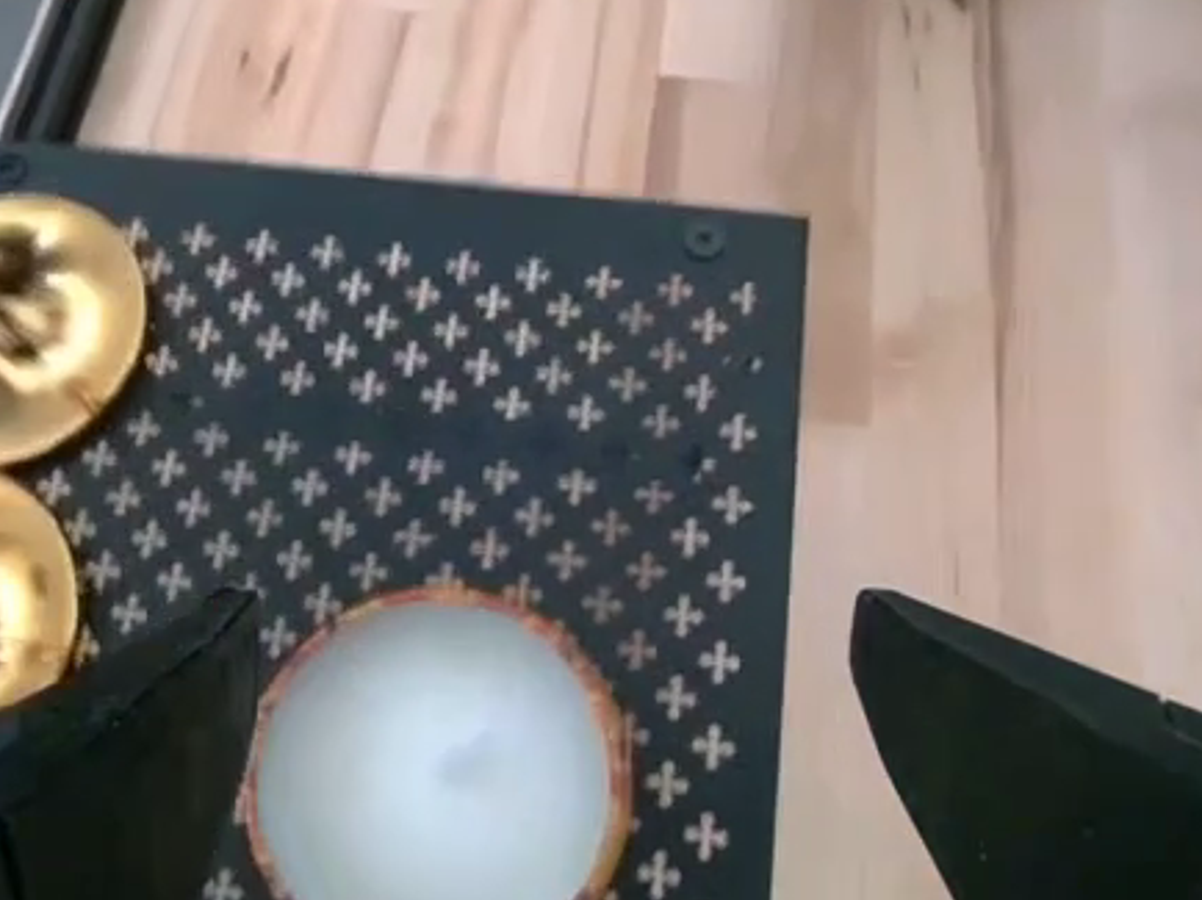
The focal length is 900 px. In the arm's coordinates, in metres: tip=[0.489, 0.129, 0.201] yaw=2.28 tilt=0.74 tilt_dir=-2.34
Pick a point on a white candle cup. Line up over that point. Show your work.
White candle cup: pixel (427, 779)
Spot straight below the gripper: (569, 686)
Offset right in the picture: about -0.022 m
Offset up in the picture: about -0.014 m
Picture right, in the arm's axes = (cos(yaw), sin(yaw)) = (cos(2.28), sin(2.28)) = (-0.651, 0.759)
Picture up, in the arm's axes = (-sin(yaw), cos(yaw)) = (-0.759, -0.651)
Move = offset right * picture right + offset up * picture up = -0.022 * (-0.651, 0.759) + (-0.014) * (-0.759, -0.651) = (0.025, -0.008) m
Target = tip + move = (0.489, 0.129) + (0.025, -0.008) = (0.514, 0.121) m
Length of the move = sqrt(0.025^2 + (-0.008)^2) = 0.026 m
Lined up before the move (within 0.02 m)? 0.026 >= 0.02, so no
